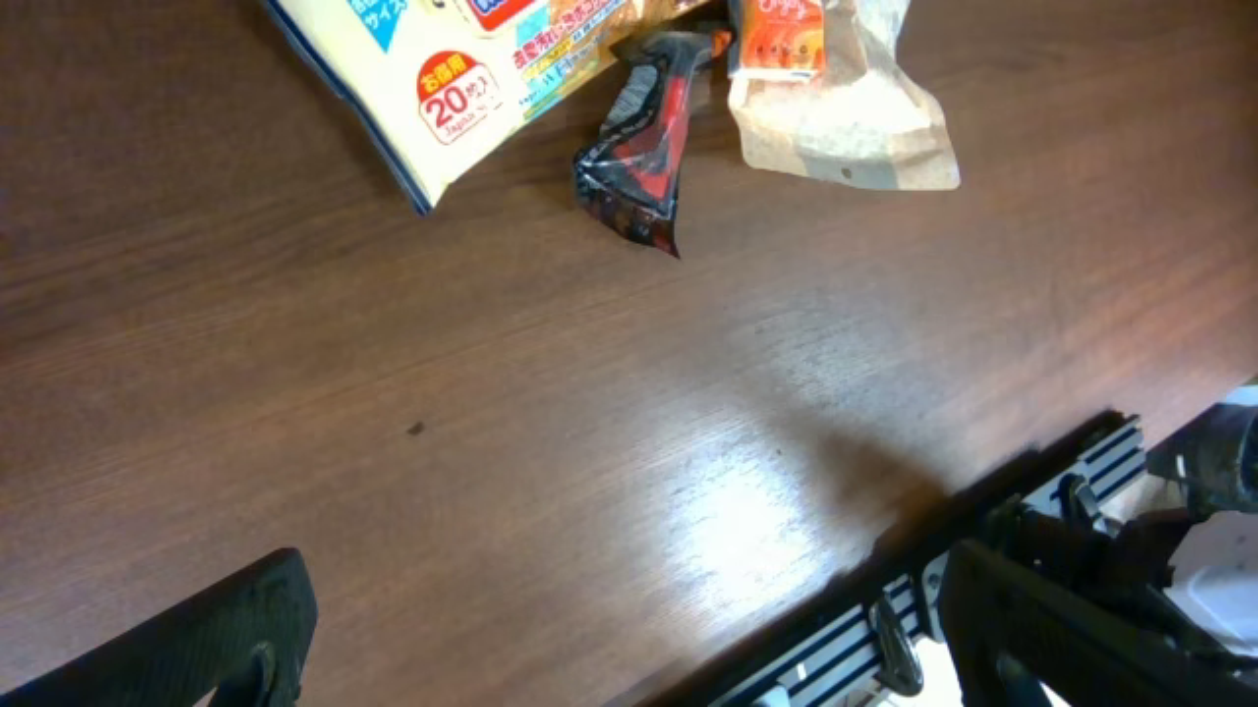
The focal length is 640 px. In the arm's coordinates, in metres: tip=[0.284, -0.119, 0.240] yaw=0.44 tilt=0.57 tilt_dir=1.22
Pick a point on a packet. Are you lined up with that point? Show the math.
Packet: pixel (846, 128)
Going straight down, the gripper lands at: (422, 390)
Offset right in the image ≈ 0.246 m
Offset up in the image ≈ 0.155 m
Image right, in the arm's axes = (cos(yaw), sin(yaw)) = (cos(0.44), sin(0.44)) = (0.905, 0.426)
Image up, in the arm's axes = (-sin(yaw), cos(yaw)) = (-0.426, 0.905)
Move = offset right · image right + offset up · image up = 0.246 · (0.905, 0.426) + 0.155 · (-0.426, 0.905) = (0.157, 0.245) m
Target = tip + move = (0.284, -0.119) + (0.157, 0.245) = (0.441, 0.126) m
Length of the move = √(0.157² + 0.245²) = 0.291 m
Lined up (within 0.02 m)? 0.291 ≥ 0.02, so no
